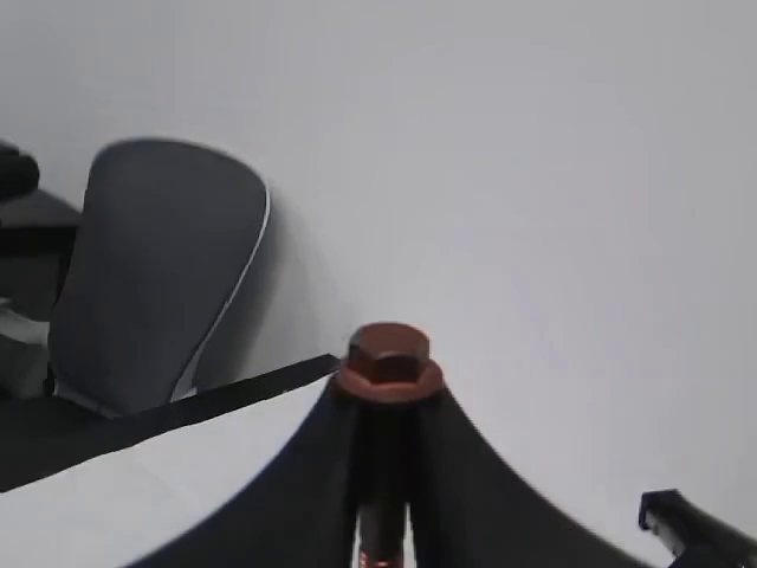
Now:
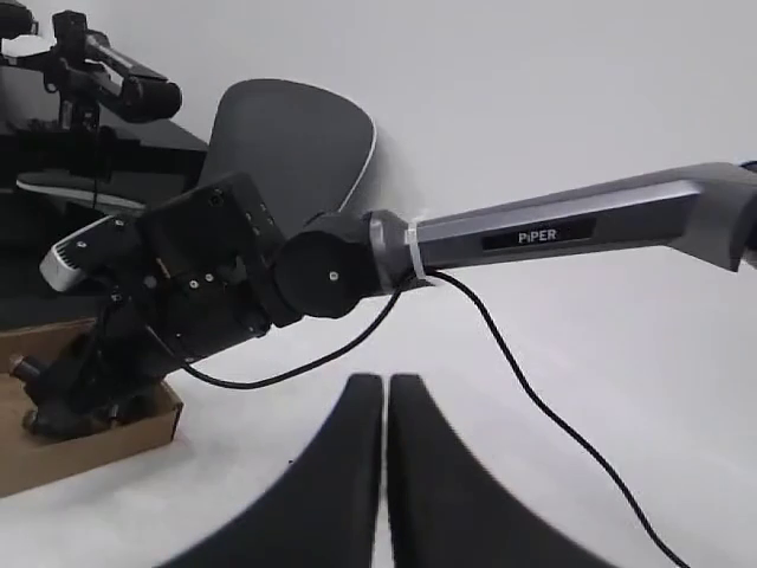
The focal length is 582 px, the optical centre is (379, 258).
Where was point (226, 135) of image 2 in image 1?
[98, 209]
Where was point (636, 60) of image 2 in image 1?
[535, 118]
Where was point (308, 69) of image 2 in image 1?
[189, 130]
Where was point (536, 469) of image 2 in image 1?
out of view
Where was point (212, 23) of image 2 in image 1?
[78, 82]
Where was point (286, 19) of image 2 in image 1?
[161, 77]
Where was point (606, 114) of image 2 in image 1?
[510, 174]
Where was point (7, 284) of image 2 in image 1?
out of view
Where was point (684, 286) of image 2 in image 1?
[610, 355]
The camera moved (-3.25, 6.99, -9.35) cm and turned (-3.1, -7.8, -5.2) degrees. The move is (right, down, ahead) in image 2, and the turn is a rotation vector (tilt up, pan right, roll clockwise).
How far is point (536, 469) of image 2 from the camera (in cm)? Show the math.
Same point in image 1: out of view, so can't triangulate
Depth by eye ≈ 61.4 cm
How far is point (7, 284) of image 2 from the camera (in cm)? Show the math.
Same point in image 1: out of view, so can't triangulate
Depth by eye ≈ 203.7 cm
